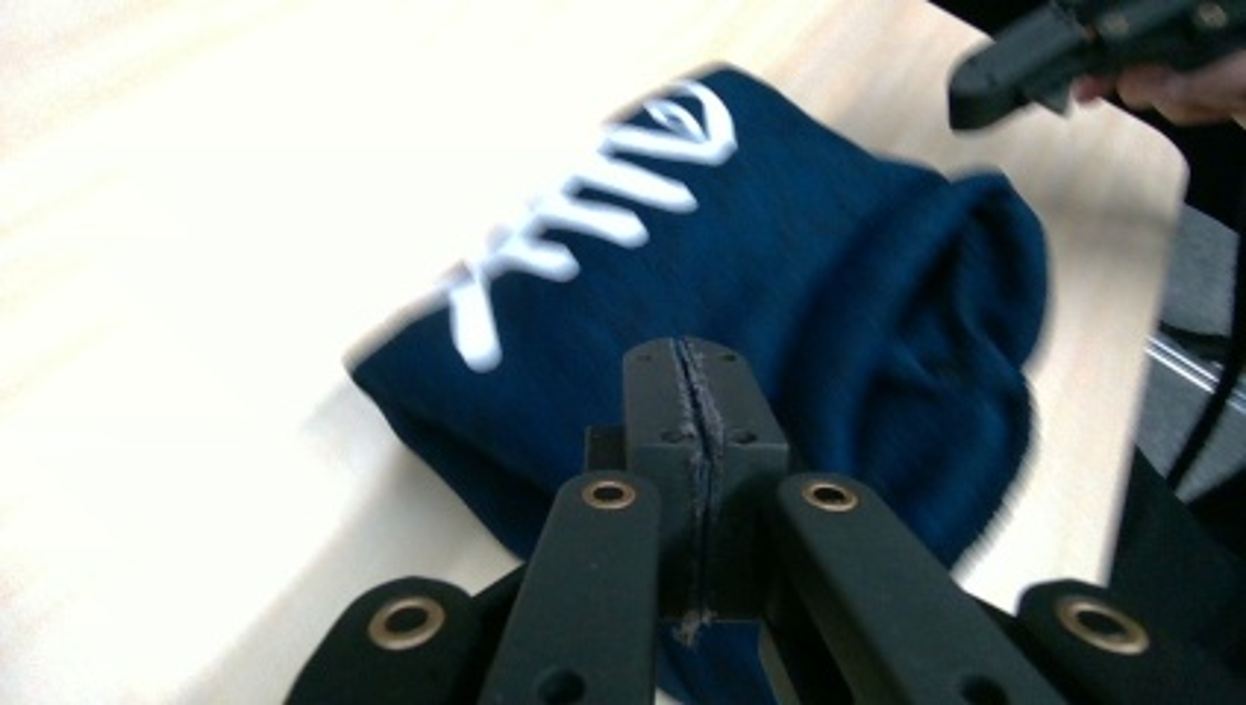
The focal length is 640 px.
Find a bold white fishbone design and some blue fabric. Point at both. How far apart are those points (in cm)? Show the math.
Bold white fishbone design: pixel (689, 142), depth ~ 22.4 cm
Blue fabric: pixel (850, 265), depth ~ 20.5 cm
Difference across the image ~ 6.8 cm
Depth difference = 22.4 - 20.5 = 1.9 cm
Distance = sqrt(difference across the image**2 + depth difference**2) = sqrt(6.8**2 + 1.9**2) = 7.1 cm
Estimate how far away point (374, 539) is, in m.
0.187
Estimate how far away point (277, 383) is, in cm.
20.3
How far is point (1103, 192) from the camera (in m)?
0.335
